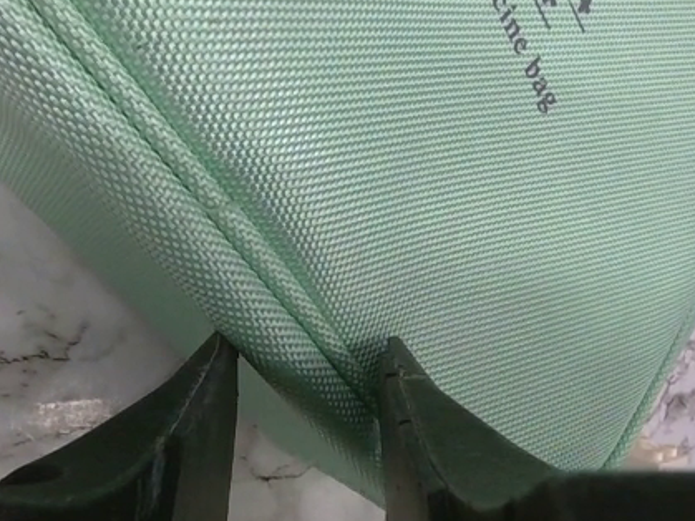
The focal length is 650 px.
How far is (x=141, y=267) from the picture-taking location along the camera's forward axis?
0.145 m

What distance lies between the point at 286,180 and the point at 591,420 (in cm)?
11.8

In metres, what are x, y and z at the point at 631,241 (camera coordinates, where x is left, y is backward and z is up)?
(-0.079, -0.182, 0.005)

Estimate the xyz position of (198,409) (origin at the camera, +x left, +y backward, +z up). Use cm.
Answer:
(2.3, -10.0, -2.3)

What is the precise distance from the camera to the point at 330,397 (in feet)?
0.449

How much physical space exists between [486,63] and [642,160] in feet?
0.205

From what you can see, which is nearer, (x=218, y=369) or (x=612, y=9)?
(x=218, y=369)

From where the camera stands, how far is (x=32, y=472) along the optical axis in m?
0.075

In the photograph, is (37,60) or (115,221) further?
(115,221)

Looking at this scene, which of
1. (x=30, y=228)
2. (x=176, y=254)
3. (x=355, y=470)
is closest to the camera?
(x=176, y=254)

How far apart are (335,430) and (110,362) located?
0.082 m

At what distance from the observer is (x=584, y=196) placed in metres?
0.170

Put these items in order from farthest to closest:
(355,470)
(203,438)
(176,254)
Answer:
1. (355,470)
2. (176,254)
3. (203,438)

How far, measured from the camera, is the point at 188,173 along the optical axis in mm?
118

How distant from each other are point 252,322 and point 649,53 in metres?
0.133

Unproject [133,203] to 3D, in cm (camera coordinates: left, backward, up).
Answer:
(3.9, -11.7, 1.0)

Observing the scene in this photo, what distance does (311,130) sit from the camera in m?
0.126

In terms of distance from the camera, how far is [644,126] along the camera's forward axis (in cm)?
18.0

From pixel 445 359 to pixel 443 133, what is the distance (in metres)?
0.052

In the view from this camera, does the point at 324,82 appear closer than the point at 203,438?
No

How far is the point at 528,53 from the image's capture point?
0.508ft

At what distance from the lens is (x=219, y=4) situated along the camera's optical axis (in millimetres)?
115

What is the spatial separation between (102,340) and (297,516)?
10.0 centimetres
